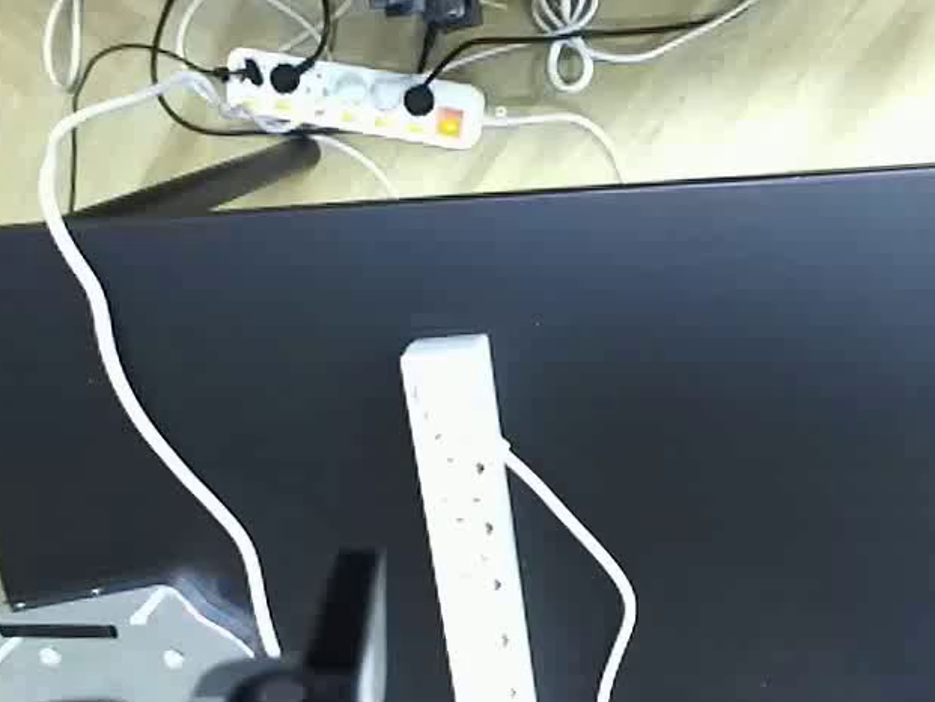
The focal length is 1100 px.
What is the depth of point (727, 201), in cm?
64.1
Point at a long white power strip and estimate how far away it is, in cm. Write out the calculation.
Location: (447, 362)
Opposite edges: (434, 570), (517, 557)
Span in the image = sqrt((517 - 434)^2 + (570 - 557)^2) = 84 px
Actual span ≈ 5.6 cm
Depth = focal length * actual span / span in the image = 1100 * 5.6 / 84 = 73.3 cm
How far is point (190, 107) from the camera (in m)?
1.398
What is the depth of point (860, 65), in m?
1.233
